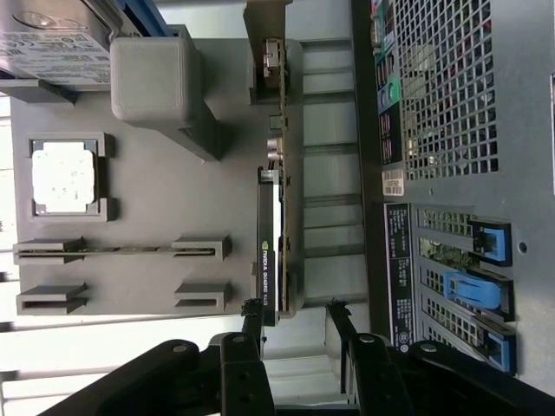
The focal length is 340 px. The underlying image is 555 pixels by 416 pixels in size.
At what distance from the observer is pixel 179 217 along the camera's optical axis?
0.259 meters

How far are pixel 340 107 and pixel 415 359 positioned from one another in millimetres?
206

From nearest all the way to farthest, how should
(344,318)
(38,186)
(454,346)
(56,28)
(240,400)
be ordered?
(240,400) < (344,318) < (56,28) < (454,346) < (38,186)

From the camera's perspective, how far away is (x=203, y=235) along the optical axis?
261mm

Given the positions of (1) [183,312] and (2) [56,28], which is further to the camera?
(1) [183,312]

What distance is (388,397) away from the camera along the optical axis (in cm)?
7.6

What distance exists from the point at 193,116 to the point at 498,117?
11.1 cm

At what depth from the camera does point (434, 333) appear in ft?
0.748

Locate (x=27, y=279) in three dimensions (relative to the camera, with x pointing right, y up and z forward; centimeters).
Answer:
(-19.2, -5.2, 25.9)

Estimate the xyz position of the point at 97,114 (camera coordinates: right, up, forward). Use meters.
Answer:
(-0.134, 0.073, 0.253)

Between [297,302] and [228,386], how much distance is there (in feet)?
0.614

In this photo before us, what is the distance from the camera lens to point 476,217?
0.460 feet

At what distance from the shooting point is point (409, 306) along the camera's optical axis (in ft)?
0.834

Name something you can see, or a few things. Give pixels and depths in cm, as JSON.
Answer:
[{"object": "gpu", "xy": [270, 235], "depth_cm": 18.7}, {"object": "holder", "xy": [165, 226], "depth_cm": 25.9}, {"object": "square CPU", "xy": [65, 175], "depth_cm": 24.1}, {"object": "RAM stick", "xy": [113, 252], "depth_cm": 23.5}]

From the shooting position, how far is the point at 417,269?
0.808 ft

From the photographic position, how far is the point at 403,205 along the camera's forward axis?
25.0cm

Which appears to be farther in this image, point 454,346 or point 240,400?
point 454,346

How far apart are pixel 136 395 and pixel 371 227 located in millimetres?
203
